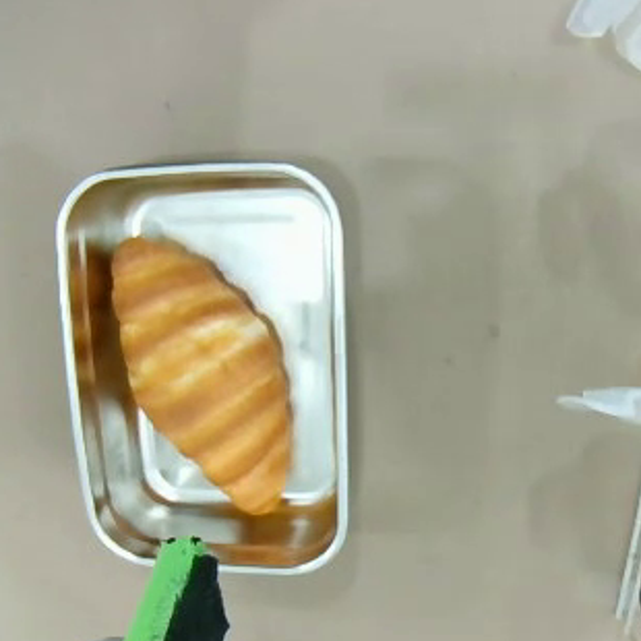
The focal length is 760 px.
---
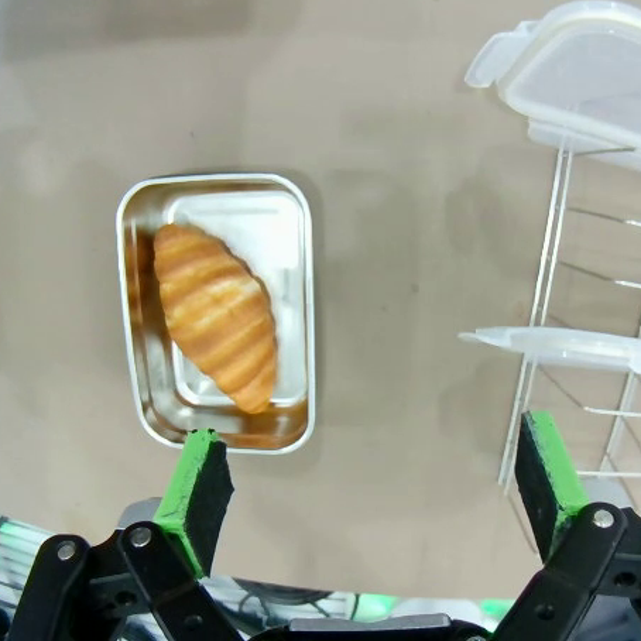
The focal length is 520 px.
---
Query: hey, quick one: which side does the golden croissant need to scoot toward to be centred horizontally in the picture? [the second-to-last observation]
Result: right
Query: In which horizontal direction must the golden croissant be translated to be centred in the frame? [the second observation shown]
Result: right
